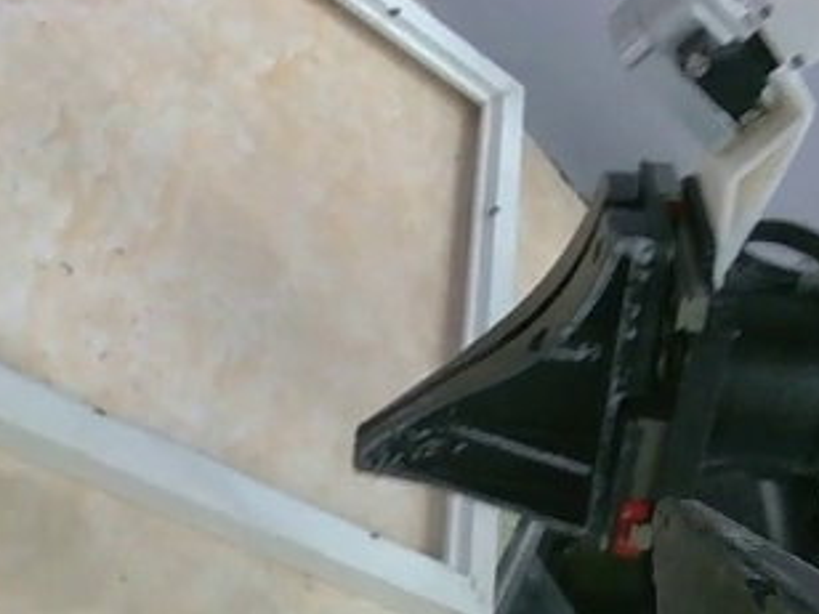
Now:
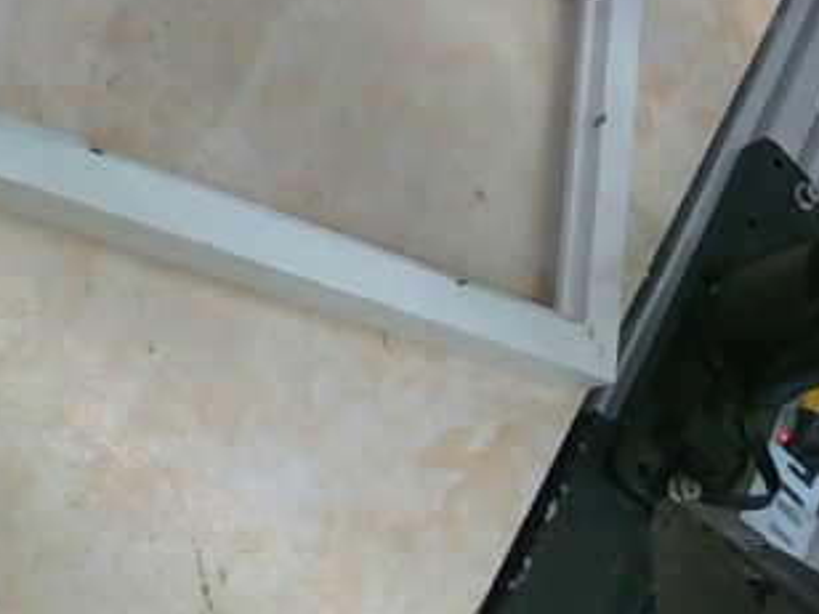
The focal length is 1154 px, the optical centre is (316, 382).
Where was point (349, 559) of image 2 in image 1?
out of view
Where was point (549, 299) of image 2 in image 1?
[439, 553]
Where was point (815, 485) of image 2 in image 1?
out of view
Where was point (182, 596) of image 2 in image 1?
out of view
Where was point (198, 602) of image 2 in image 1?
out of view
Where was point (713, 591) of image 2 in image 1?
on the gripper
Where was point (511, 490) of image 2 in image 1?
out of view
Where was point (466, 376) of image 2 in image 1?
out of view
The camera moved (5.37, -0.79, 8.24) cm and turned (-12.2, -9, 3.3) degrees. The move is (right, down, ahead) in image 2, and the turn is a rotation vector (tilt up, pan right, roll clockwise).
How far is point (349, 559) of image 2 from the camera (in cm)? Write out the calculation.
In image 1: out of view, so can't triangulate
Depth: about 40.5 cm
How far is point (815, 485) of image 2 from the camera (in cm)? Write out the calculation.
In image 1: out of view, so can't triangulate
Depth: about 52.6 cm
